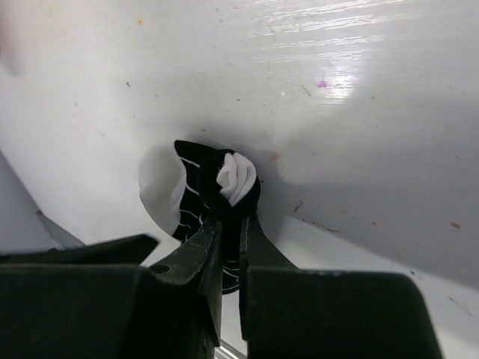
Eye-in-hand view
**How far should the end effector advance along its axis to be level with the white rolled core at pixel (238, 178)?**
0.7 centimeters

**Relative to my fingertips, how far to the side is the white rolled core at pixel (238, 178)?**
Right: 0.2 centimeters

